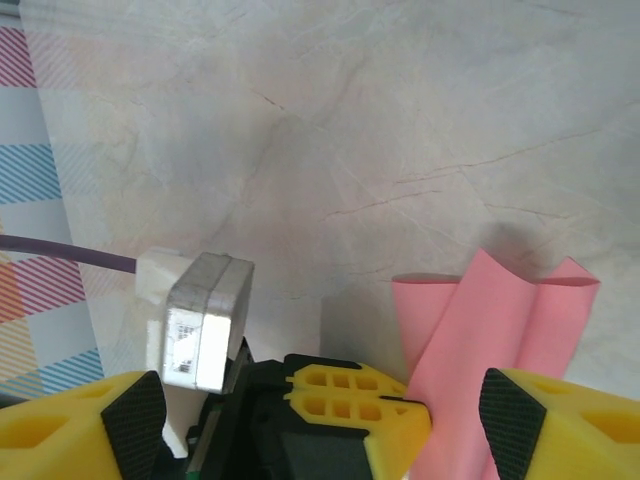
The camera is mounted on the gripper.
Query: Is the paper at column 501, row 320 right of the gripper or left of it?
Result: Pretty sure it's right.
Query: Still short of the paper at column 501, row 320 after the jaws advance 90 mm straight ahead?
Result: no
